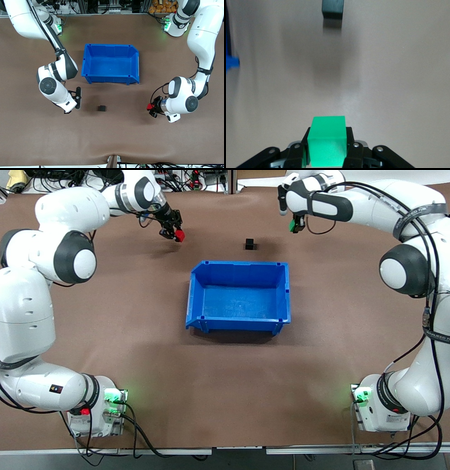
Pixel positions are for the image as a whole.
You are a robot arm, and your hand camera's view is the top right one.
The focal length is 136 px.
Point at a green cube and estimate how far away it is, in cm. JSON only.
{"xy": [327, 142], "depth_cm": 11.9}
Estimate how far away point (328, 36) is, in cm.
25.2
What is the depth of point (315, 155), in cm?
12.2
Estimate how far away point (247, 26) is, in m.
0.251
